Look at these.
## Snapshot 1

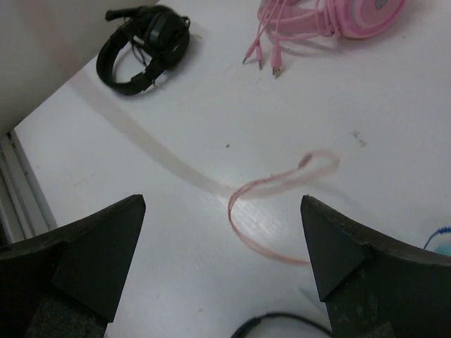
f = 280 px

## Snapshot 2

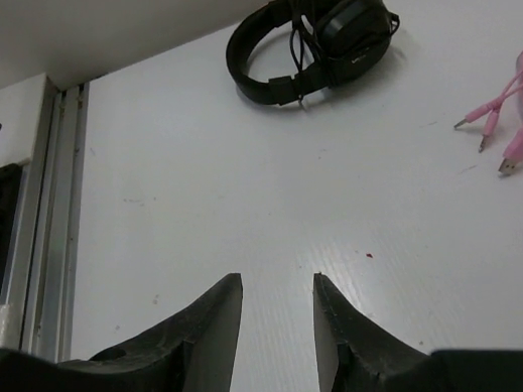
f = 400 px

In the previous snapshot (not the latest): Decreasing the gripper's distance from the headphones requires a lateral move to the left.
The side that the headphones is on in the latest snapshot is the right.
